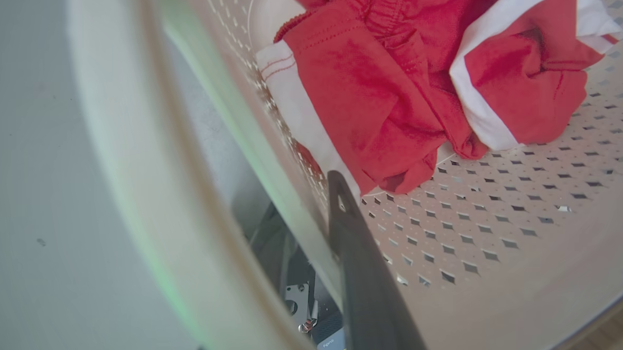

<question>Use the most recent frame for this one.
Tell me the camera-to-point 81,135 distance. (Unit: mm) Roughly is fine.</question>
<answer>365 millimetres</answer>
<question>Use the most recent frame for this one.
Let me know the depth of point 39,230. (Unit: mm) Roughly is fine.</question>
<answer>393 millimetres</answer>
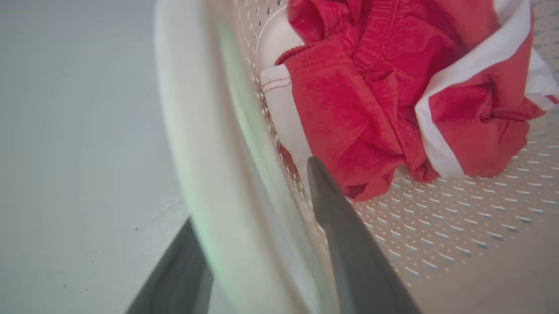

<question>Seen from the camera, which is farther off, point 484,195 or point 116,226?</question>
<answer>point 116,226</answer>
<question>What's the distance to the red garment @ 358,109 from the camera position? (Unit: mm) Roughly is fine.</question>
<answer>181 millimetres</answer>
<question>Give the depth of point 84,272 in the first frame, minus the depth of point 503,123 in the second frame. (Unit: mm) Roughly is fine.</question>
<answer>235 millimetres</answer>
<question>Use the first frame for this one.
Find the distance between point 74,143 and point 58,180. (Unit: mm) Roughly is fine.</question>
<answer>64 millimetres</answer>
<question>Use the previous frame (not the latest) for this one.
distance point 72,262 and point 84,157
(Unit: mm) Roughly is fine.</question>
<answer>170 millimetres</answer>
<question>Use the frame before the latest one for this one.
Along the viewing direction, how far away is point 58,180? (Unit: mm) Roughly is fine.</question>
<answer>383 millimetres</answer>
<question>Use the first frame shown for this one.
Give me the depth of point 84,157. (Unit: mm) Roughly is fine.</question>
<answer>374 millimetres</answer>
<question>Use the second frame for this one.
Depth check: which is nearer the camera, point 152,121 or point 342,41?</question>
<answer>point 342,41</answer>
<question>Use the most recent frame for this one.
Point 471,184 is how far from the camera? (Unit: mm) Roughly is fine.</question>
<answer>191 millimetres</answer>
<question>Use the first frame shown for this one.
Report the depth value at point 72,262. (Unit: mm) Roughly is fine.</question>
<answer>404 millimetres</answer>
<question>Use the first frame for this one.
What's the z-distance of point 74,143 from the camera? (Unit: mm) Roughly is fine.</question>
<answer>372 millimetres</answer>
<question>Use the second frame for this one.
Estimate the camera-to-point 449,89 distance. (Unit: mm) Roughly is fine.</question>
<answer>174 millimetres</answer>
